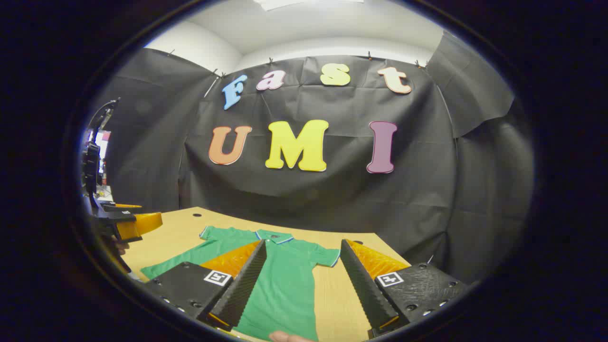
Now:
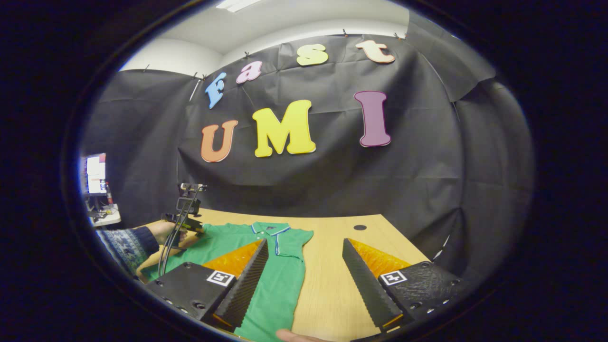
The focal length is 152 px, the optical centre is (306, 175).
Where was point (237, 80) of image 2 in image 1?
[258, 86]
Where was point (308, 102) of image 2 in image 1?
[326, 123]
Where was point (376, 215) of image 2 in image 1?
[370, 233]
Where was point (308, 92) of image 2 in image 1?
[326, 113]
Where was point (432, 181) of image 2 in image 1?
[423, 207]
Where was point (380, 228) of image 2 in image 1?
[374, 244]
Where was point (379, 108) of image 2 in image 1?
[389, 138]
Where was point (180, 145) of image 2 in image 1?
[187, 140]
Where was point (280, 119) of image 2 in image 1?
[296, 135]
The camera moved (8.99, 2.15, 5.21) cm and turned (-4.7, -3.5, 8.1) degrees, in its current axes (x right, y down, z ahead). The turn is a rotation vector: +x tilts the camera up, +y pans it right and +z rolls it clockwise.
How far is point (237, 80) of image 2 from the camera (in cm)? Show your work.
In image 1: (258, 86)
Lens distortion: too large to triangulate
Depth ≈ 82.8 cm
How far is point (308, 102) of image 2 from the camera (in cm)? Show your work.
In image 1: (326, 123)
Lens distortion: too large to triangulate
Depth ≈ 69.6 cm
